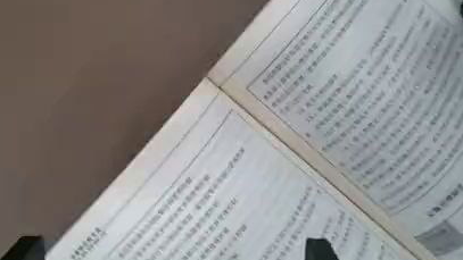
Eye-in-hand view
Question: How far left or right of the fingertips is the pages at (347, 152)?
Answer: Right: 92 millimeters

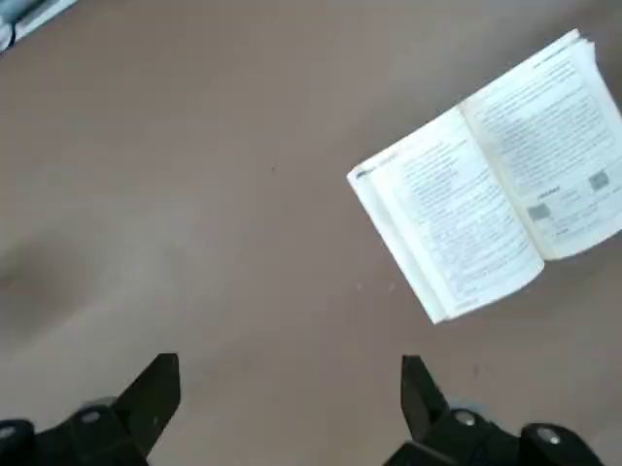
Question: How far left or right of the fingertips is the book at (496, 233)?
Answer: Right: 230 millimeters

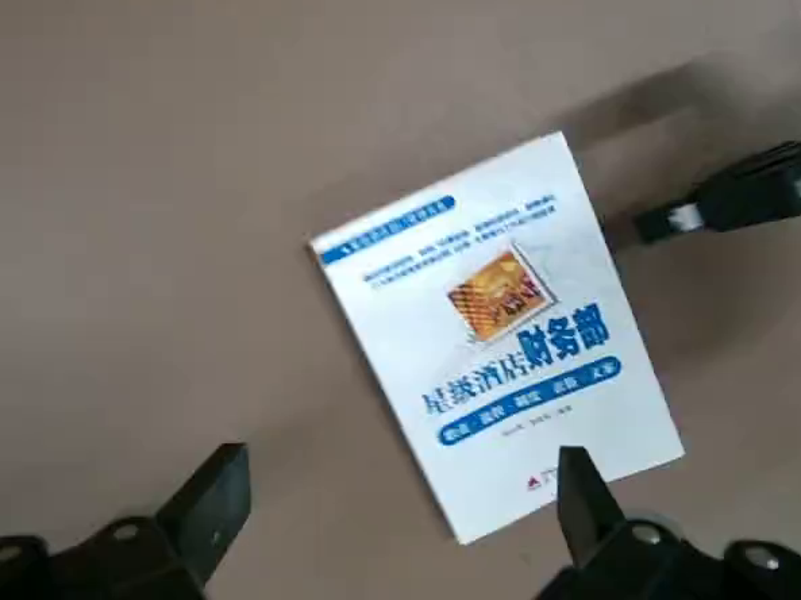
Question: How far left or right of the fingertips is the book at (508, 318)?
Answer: Right: 54 millimeters

